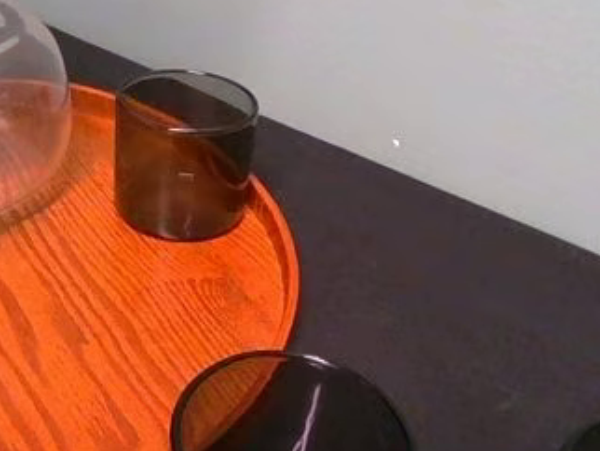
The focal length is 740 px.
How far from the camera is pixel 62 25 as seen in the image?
1.913 ft

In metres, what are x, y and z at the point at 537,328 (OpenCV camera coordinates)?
(0.110, 0.049, 0.344)

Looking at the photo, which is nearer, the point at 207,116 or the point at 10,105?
the point at 10,105

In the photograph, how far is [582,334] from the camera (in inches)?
13.59

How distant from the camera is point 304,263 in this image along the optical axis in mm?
358

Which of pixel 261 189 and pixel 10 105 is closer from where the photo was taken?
pixel 10 105

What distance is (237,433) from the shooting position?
230mm

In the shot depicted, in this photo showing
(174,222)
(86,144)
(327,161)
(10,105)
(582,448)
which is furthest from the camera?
(327,161)

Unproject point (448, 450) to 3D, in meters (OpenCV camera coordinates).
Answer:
(0.055, 0.084, 0.270)

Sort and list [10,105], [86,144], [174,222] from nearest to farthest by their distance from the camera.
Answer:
[10,105]
[174,222]
[86,144]

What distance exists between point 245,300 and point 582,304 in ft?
0.557

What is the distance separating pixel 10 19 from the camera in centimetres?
34.3

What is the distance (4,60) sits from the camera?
32.1 cm

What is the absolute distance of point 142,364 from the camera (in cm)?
27.7

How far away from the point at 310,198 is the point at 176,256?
101 mm

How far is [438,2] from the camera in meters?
0.422

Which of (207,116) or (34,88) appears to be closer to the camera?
(34,88)

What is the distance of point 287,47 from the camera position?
1.581ft

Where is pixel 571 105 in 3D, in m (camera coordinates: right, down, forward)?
(0.143, -0.062, 0.404)

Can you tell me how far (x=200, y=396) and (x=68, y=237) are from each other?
0.539 feet

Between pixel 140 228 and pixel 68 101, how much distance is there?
0.074m

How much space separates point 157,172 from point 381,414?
0.169 m

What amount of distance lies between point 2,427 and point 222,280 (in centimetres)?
12.0
